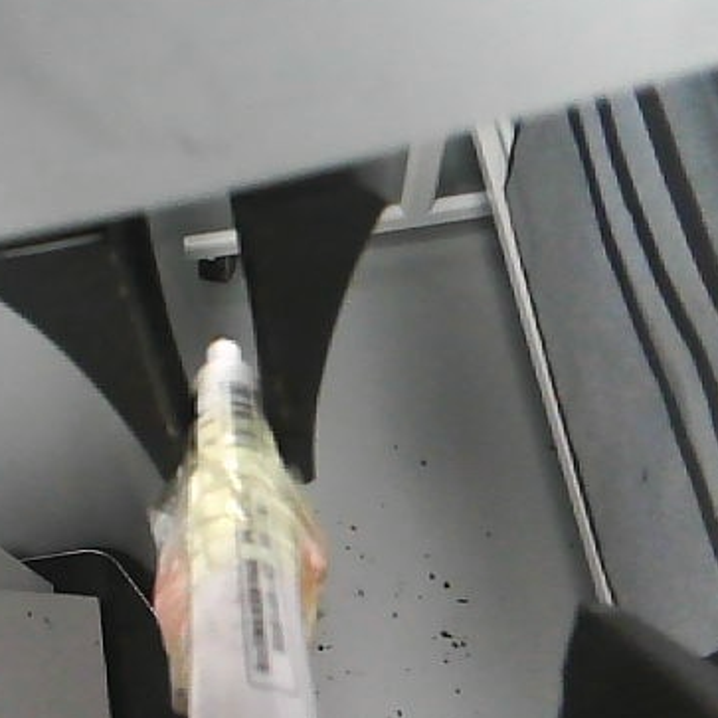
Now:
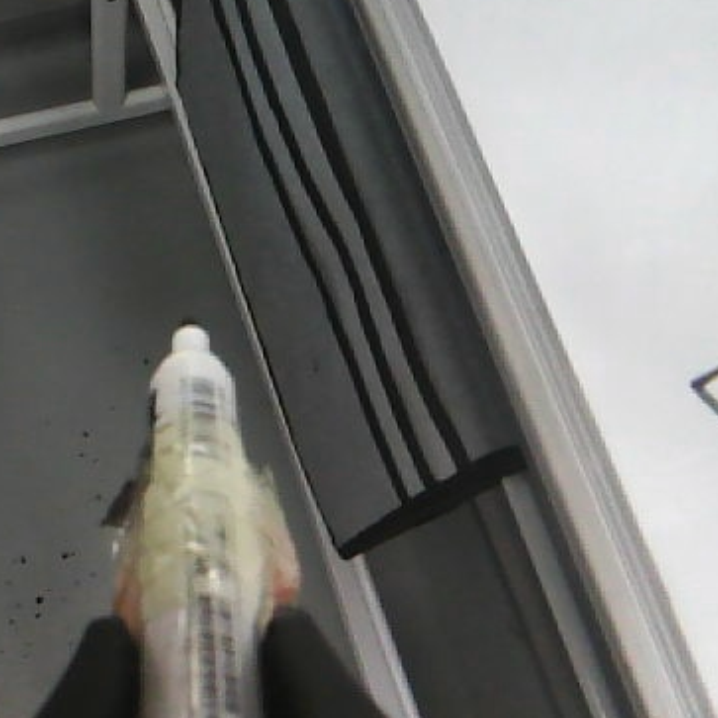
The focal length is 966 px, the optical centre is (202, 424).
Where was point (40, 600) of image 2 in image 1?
hidden
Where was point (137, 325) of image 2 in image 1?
[418, 425]
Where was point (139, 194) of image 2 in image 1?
[433, 297]
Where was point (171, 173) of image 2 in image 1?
[468, 278]
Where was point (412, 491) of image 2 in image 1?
out of view
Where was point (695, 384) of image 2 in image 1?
out of view
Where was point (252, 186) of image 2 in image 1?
[587, 286]
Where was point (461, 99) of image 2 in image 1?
out of view
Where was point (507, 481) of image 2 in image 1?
out of view
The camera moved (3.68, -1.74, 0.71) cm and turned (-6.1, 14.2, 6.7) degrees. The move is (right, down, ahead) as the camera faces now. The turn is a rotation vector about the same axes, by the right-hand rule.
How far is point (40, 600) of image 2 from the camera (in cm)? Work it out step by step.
Match in image 1: hidden, so can't triangulate
Estimated depth ≈ 107.1 cm
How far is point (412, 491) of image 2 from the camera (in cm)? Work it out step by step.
Match in image 1: out of view, so can't triangulate
Estimated depth ≈ 49.6 cm
